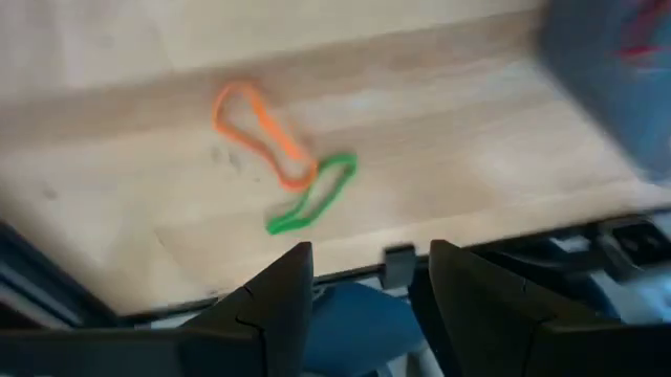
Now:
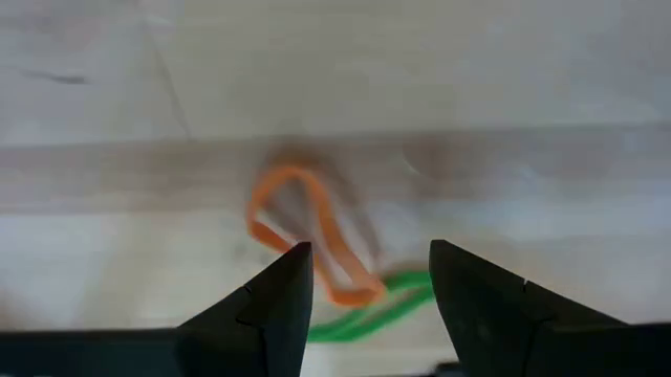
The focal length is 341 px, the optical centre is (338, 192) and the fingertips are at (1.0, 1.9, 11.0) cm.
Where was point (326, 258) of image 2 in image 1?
[272, 150]
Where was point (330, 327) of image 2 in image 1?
[289, 211]
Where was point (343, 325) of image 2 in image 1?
[298, 208]
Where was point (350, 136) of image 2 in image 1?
[269, 55]
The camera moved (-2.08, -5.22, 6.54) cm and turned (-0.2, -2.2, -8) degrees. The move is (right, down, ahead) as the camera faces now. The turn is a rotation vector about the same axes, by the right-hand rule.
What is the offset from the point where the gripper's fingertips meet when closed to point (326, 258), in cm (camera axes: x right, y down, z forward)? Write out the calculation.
In image 1: (272, 150)
Lens distortion: small
With the camera's turn undone = (272, 150) rotated by (0.2, 2.2, 8) degrees = (292, 141)
Disparity in y = 141 - 258 = -117 px
Pixels from centre = 141 - 192 = -51 px
Depth = (focal length * move down - pixels from centre * move ahead) / disparity = (341 * (-5.22) - (-51) * 6.54) / (-117) = (-1780.02 - (-333.54)) / (-117) = -1446.48 / (-117) = 12.4 cm
Right of the camera = (x - centre x) * depth / focal length = (326 - 338) * 12.4 / 341 = -0.4 cm
Down from the camera = (y - centre y) * depth / focal length = (258 - 192) * 12.4 / 341 = 2.4 cm
From the fingertips = (right, down, depth) - fingertips = (-0.4, 2.4, 12.4) - (1.0, 1.9, 11.0) = (-1.4, 0.5, 1.4) cm
If I closed now, would that point be between the fingertips? maybe
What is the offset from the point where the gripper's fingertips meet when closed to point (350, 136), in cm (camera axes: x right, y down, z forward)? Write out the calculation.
In image 1: (269, 55)
Lens distortion: small
With the camera's turn undone = (269, 55) rotated by (0.2, 2.2, 8) degrees = (302, 47)
Disparity in y = 47 - 136 = -89 px
Pixels from centre = 47 - 192 = -145 px
Depth = (focal length * move down - pixels from centre * move ahead) / disparity = (341 * (-5.22) - (-145) * 6.54) / (-89) = (-1780.02 - (-948.3)) / (-89) = -831.72 / (-89) = 9.3 cm
Right of the camera = (x - centre x) * depth / focal length = (350 - 338) * 9.3 / 341 = 0.3 cm
Down from the camera = (y - centre y) * depth / focal length = (136 - 192) * 9.3 / 341 = -1.5 cm
From the fingertips = (right, down, depth) - fingertips = (0.3, -1.5, 9.3) - (1.0, 1.9, 11.0) = (-0.7, -3.4, -1.7) cm
If I closed now, would that point be between the fingertips? no
